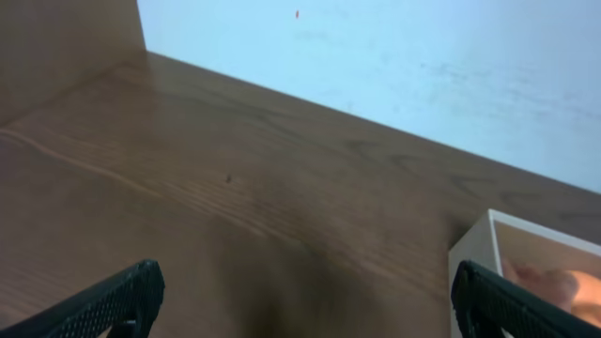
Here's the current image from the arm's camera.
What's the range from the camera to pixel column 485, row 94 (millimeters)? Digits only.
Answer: 538
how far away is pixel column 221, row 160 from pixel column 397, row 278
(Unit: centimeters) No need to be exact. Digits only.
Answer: 32
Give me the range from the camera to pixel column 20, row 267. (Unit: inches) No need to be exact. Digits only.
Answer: 13
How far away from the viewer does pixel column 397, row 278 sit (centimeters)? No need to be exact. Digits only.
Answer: 40
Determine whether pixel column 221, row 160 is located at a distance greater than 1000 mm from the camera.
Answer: no
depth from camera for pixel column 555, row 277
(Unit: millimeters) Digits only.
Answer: 327
